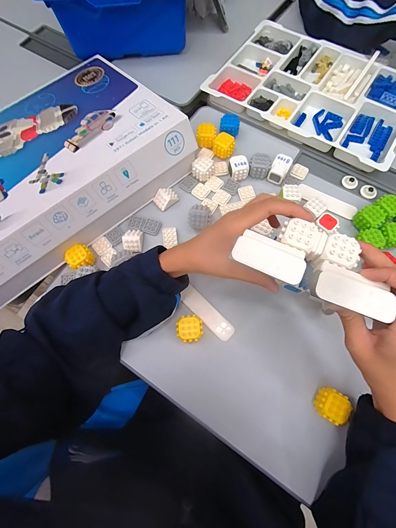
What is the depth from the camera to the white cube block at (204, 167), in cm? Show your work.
Opposite edges: (203, 156), (203, 182)
True span parallel to the image plane ~ 4.7 cm
Span in the image = 182 - 156 = 26 px
Focal length ~ 250 px
Depth = focal length * true span / span in the image = 250 * 4.7 / 26 = 45.2 cm
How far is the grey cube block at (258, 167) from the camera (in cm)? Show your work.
Opposite edges: (260, 153), (260, 179)
True span parallel to the image plane ~ 4.8 cm
Span in the image = 179 - 153 = 26 px
Depth = focal length * true span / span in the image = 250 * 4.8 / 26 = 46.2 cm
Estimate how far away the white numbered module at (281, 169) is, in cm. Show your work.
Opposite edges: (286, 155), (272, 183)
True span parallel to the image plane ~ 5.6 cm
Span in the image = sqrt((286 - 272)**2 + (183 - 155)**2) = 31 px
Depth = focal length * true span / span in the image = 250 * 5.6 / 31 = 45.2 cm
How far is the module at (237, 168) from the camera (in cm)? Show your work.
Opposite edges: (238, 155), (238, 181)
True span parallel to the image plane ~ 4.7 cm
Span in the image = 181 - 155 = 26 px
Depth = focal length * true span / span in the image = 250 * 4.7 / 26 = 45.2 cm
